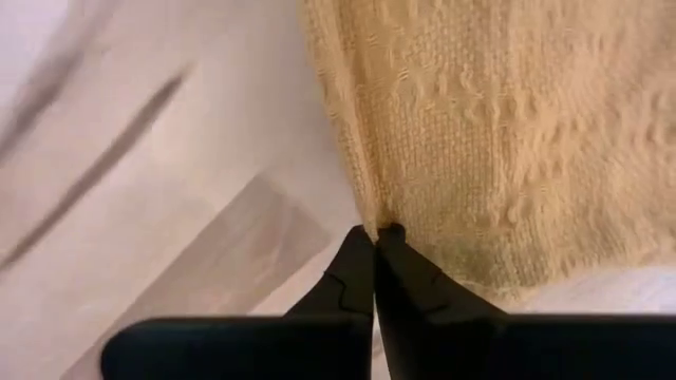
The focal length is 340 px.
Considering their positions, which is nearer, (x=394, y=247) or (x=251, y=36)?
(x=394, y=247)

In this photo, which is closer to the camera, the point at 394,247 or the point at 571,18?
the point at 394,247

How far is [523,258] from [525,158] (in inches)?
1.56

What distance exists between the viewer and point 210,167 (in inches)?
5.47

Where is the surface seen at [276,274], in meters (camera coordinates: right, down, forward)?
(-0.028, 0.039, 0.159)

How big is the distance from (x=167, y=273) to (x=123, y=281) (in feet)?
0.078

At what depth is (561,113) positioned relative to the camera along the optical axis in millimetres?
118

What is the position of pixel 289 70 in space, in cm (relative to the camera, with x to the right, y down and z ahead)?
(-1.7, -4.4, 12.3)

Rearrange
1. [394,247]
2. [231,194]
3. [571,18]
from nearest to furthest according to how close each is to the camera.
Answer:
[394,247], [571,18], [231,194]

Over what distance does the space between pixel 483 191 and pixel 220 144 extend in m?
0.102

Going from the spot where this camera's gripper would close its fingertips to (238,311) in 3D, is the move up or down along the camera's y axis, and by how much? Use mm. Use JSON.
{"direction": "down", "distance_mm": 41}

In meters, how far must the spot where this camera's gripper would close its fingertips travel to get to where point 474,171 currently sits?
0.049

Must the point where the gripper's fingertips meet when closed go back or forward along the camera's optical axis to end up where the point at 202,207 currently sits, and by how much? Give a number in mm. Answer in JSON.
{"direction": "forward", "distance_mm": 37}

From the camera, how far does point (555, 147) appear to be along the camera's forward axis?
0.122 metres

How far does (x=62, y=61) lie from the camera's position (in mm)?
125

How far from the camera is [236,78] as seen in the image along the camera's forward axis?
0.411 feet

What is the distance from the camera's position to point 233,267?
0.158m

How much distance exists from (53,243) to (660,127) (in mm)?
252

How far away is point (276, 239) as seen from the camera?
151 millimetres

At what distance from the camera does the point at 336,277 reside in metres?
0.071

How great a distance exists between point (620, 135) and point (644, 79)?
1.9 centimetres

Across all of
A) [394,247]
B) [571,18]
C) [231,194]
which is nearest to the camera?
[394,247]

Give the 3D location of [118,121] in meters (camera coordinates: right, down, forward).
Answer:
(-0.086, -0.027, 0.133)

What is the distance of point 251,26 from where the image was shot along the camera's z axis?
118mm

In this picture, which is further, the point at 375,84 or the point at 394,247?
the point at 375,84

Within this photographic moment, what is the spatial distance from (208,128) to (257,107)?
0.070 ft

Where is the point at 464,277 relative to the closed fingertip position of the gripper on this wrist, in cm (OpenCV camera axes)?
(4.0, 1.6, 2.6)
